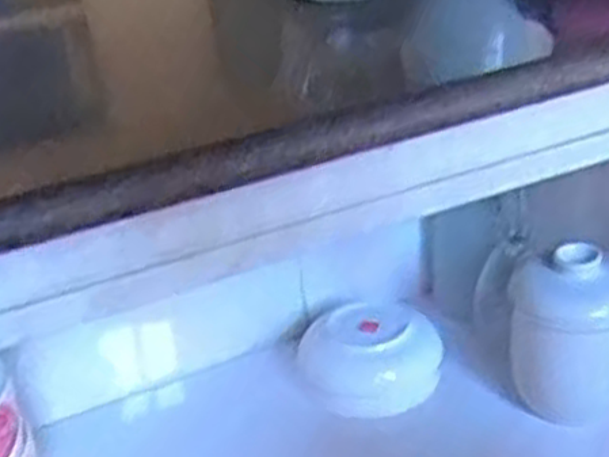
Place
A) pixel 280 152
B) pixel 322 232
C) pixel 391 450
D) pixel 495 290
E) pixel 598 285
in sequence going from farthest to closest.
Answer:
1. pixel 495 290
2. pixel 391 450
3. pixel 598 285
4. pixel 322 232
5. pixel 280 152

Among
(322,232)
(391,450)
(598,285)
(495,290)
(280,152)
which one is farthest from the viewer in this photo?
(495,290)

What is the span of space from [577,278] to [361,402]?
18.8 centimetres

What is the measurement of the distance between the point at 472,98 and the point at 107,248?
0.152 meters

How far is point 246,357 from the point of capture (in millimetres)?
797

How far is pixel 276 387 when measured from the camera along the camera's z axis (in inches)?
31.17

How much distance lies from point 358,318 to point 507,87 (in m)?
0.396

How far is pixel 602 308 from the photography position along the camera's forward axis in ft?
2.145

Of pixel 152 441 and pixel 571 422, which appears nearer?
pixel 571 422

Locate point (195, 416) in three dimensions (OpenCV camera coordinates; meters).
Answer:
(-0.082, 0.143, 0.769)

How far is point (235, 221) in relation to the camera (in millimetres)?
382

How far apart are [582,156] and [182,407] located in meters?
0.430

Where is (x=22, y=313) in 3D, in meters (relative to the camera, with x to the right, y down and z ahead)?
(-0.101, 0.031, 0.367)

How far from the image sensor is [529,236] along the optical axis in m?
0.765

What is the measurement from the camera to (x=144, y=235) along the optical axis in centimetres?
37.0

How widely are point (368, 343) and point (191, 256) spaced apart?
0.386 meters

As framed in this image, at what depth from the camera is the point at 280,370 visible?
803mm

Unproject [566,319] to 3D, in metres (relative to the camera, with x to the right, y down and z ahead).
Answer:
(0.173, 0.060, 0.655)

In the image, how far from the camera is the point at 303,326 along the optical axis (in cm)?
84.1

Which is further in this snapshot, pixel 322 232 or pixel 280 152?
pixel 322 232

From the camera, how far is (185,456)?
2.494ft

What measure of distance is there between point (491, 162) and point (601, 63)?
6.0 centimetres

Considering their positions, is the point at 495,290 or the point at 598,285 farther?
the point at 495,290
